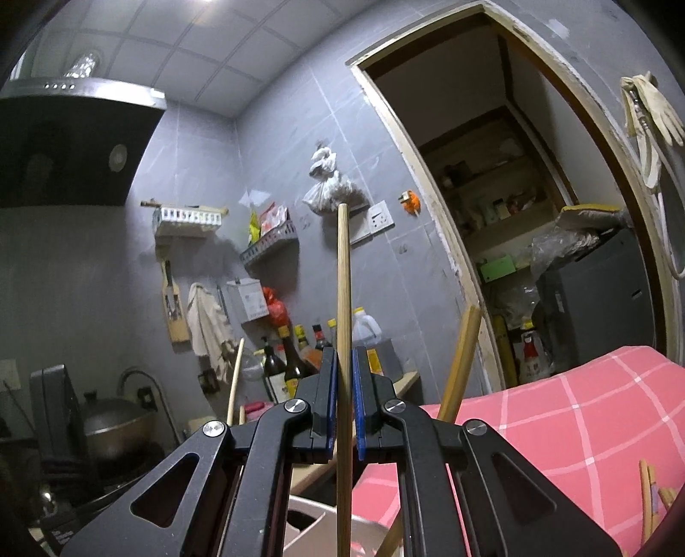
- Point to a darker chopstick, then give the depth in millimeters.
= (343, 279), 155 millimetres
